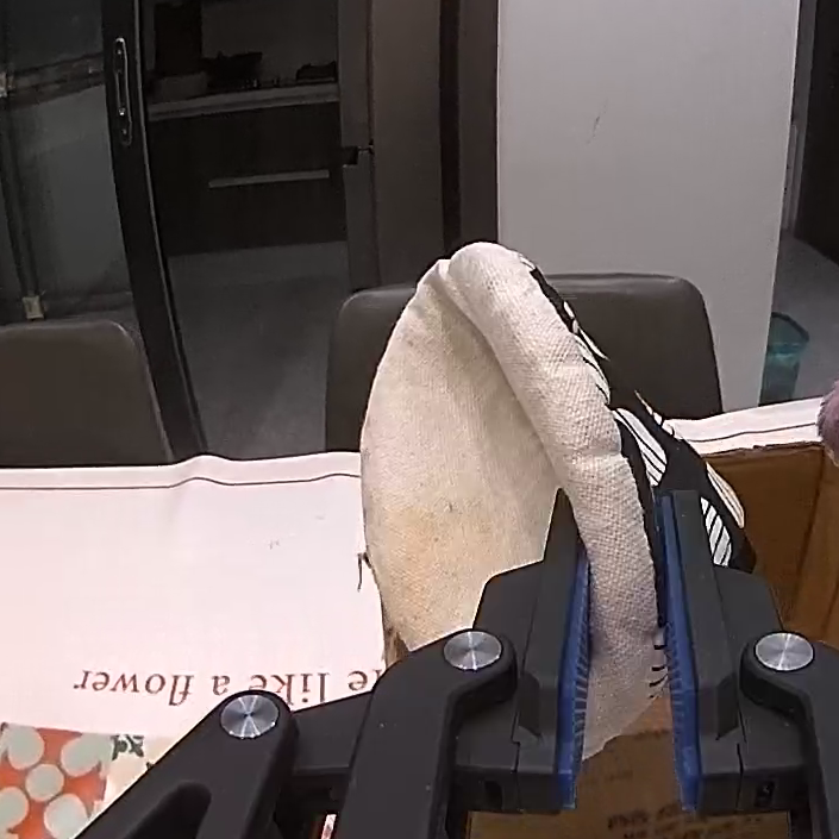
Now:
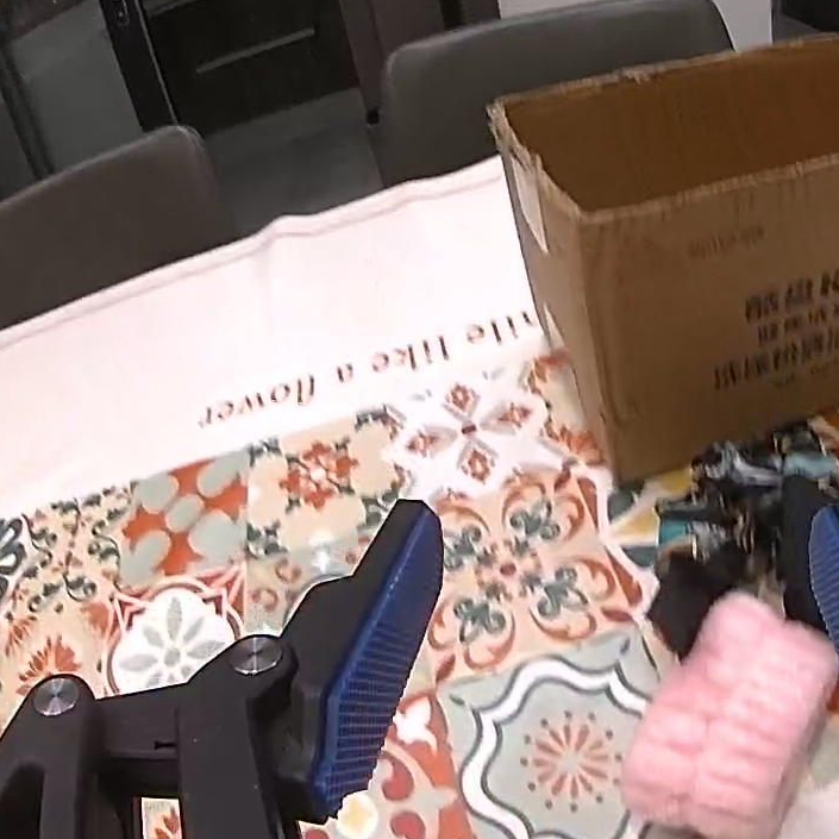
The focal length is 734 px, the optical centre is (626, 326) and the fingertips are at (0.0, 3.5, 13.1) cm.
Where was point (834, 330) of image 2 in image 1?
[713, 828]
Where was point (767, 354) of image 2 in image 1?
out of view
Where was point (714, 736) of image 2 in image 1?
out of view
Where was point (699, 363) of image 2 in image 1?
out of view
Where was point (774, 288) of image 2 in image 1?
[642, 809]
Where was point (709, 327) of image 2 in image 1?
[571, 828]
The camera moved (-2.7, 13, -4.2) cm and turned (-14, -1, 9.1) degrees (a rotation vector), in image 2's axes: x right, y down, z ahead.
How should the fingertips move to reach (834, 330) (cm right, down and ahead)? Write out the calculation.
Same point in image 1: (713, 828)
Lens distortion: too large to triangulate
Depth by eye ≈ 33.7 cm
Right of the camera ≈ 9.9 cm
Down from the camera ≈ 0.2 cm
From the fingertips = (right, down, depth) − fingertips = (9.9, 0.2, 33.7) − (0.0, 3.5, 13.1) = (9.9, -3.3, 20.6) cm
Between the fingers? no
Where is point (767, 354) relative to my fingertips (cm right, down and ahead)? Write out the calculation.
Same point in image 1: out of view, so can't triangulate
Depth by eye ≈ 32.9 cm
Right of the camera = (x − centre x) × depth ÷ focal length = (767 − 626) × 32.9 ÷ 734 = 6.3 cm
Down from the camera = (y − centre y) × depth ÷ focal length = (354 − 326) × 32.9 ÷ 734 = 1.3 cm
From the fingertips = (right, down, depth) − fingertips = (6.3, 1.3, 32.9) − (0.0, 3.5, 13.1) = (6.3, -2.2, 19.8) cm
Between the fingers? no
